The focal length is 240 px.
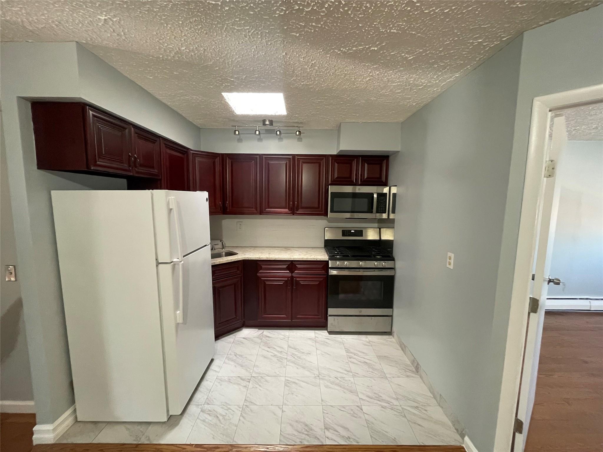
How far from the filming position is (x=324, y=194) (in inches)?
123

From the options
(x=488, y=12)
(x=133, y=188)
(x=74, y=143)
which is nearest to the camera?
(x=488, y=12)

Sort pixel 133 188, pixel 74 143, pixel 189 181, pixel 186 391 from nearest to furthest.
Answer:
pixel 74 143, pixel 186 391, pixel 133 188, pixel 189 181

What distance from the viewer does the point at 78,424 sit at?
1.68 m

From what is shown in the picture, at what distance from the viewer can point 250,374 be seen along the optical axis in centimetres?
221

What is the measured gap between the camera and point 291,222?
3426 millimetres

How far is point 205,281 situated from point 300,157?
187 cm

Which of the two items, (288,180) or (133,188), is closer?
(133,188)

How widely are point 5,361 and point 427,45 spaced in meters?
3.40

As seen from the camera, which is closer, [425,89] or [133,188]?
[425,89]

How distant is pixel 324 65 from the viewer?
1.52 m

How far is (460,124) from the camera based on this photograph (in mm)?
1644

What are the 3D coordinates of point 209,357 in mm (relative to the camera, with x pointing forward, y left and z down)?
(2219, 856, 1222)

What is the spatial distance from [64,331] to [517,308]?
9.21 ft

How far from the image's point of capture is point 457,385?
166 cm

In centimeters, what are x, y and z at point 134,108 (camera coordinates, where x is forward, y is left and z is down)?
(180, 126, -89)

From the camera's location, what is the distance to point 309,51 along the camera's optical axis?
137cm

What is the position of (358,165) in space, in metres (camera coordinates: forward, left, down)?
(3.07, -0.74, -0.78)

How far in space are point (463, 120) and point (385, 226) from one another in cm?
191

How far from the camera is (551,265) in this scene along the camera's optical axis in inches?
137

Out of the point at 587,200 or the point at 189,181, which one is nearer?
the point at 189,181

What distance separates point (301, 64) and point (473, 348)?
2105 millimetres

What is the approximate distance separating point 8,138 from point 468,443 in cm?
334
